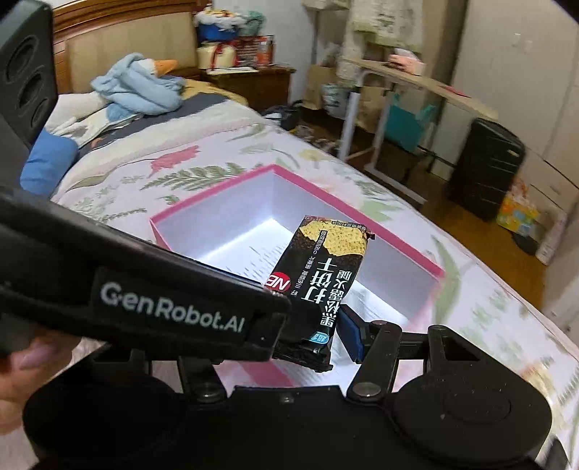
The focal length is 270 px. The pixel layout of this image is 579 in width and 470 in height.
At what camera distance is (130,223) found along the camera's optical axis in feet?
1.430

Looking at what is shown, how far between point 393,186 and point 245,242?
1162mm

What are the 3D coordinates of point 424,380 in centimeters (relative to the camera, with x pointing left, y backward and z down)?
(-3.4, -5.4, 3.1)

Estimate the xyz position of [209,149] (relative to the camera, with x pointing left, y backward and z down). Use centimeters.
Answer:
(19.8, -64.9, -26.5)

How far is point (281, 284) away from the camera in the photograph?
15.5 centimetres

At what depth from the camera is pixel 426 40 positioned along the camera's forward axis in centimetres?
110.6

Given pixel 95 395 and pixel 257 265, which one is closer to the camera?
pixel 95 395

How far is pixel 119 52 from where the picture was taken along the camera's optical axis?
76.4 cm

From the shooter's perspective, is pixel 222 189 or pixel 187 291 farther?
pixel 222 189

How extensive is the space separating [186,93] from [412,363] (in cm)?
117.8

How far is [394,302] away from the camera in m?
0.342

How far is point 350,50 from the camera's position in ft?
3.577

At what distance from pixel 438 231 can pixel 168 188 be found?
56.6 cm

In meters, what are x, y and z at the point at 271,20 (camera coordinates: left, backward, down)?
(0.086, -1.207, -1.431)

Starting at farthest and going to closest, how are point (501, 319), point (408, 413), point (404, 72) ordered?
point (404, 72), point (501, 319), point (408, 413)

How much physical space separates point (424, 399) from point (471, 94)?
5.741 feet

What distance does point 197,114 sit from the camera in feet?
2.692

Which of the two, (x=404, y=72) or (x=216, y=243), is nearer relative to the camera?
(x=216, y=243)

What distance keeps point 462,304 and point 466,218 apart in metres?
1.214

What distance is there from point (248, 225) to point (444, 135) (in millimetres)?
1542

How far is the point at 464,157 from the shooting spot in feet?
3.868

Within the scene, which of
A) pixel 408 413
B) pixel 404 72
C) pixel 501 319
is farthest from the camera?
pixel 404 72

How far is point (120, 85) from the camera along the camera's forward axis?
69.2cm
